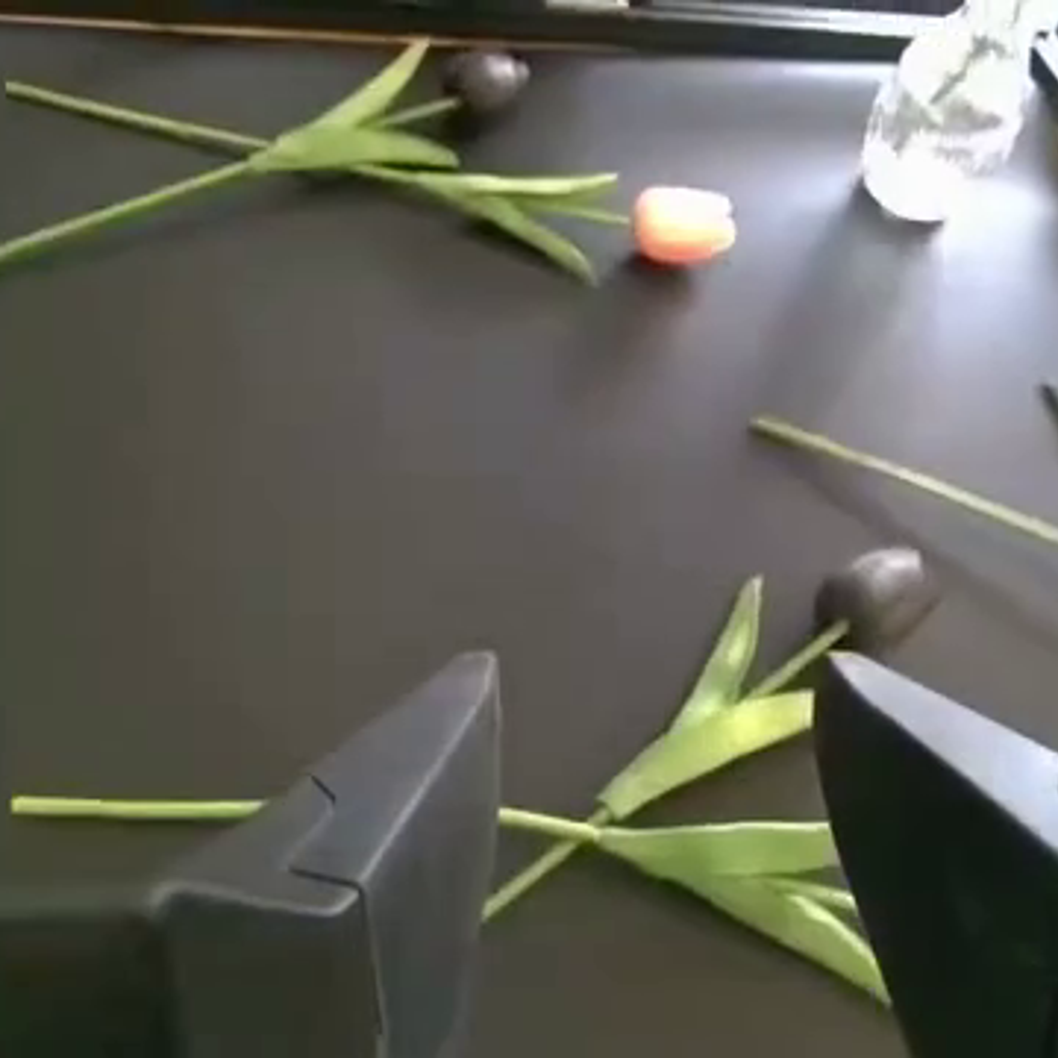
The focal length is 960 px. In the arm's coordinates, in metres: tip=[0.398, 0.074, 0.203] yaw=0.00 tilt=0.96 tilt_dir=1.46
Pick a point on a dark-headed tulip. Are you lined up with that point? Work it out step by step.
Dark-headed tulip: pixel (880, 598)
Going straight down, the gripper lands at: (512, 987)
Gap right in the image: about 0.125 m
Gap up in the image: about 0.127 m
Image right, in the arm's axes = (cos(yaw), sin(yaw)) = (cos(0.00), sin(0.00)) = (1.000, 0.000)
Image up, in the arm's axes = (-sin(yaw), cos(yaw)) = (0.000, 1.000)
Move = gap right * image right + gap up * image up = 0.125 * (1.000, 0.000) + 0.127 * (0.000, 1.000) = (0.125, 0.127) m
Goal = tip + move = (0.398, 0.074) + (0.125, 0.127) = (0.523, 0.201) m
Distance to move = sqrt(0.125^2 + 0.127^2) = 0.178 m
Lined up (within 0.02 m)? 0.178 >= 0.02, so no
